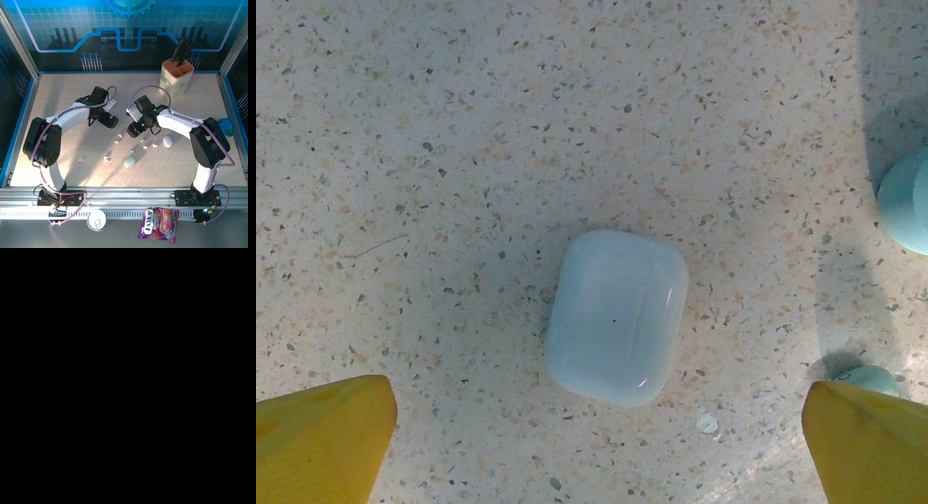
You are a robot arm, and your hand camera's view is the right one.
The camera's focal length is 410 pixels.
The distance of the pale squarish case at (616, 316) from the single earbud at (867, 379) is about 9.2 cm.
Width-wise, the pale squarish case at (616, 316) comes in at 4.4 cm.
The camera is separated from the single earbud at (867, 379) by 14.2 cm.
